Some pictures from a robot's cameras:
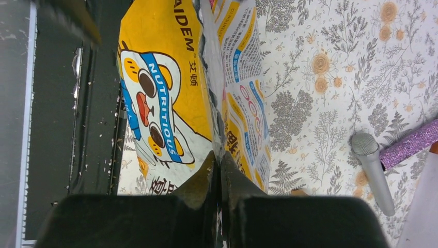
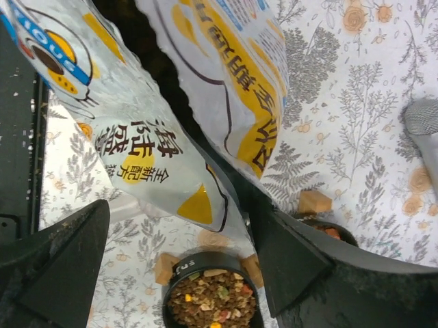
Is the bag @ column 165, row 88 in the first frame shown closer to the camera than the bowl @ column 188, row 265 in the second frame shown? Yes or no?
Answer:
Yes
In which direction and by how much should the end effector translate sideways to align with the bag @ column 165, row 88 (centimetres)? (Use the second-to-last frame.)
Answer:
Left 4.2 cm
